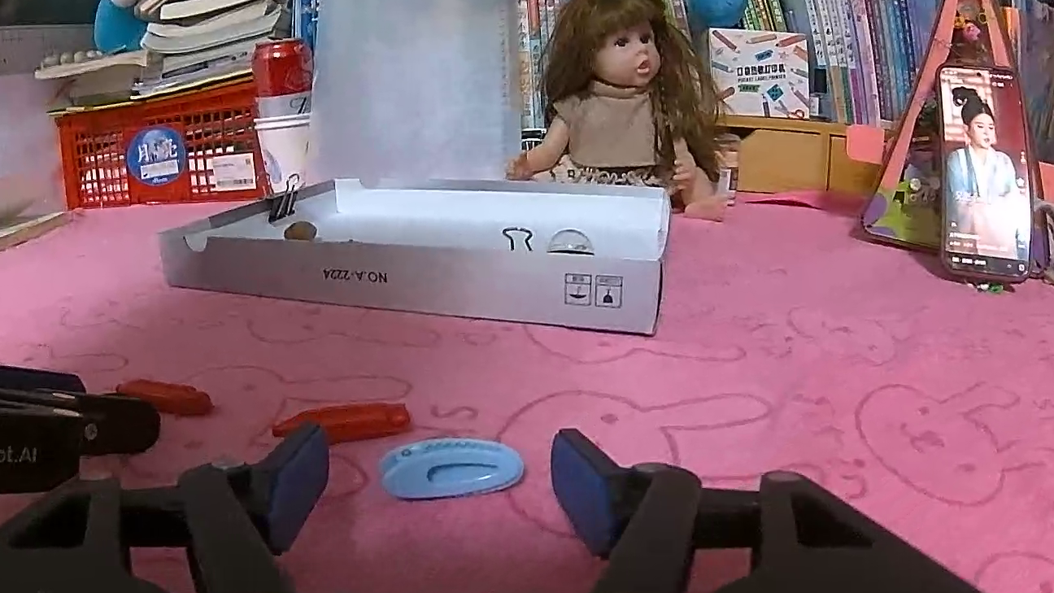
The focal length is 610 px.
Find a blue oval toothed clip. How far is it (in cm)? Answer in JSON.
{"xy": [427, 468], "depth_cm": 17.3}
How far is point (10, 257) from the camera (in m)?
0.491
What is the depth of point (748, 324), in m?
0.278
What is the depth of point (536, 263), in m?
0.275
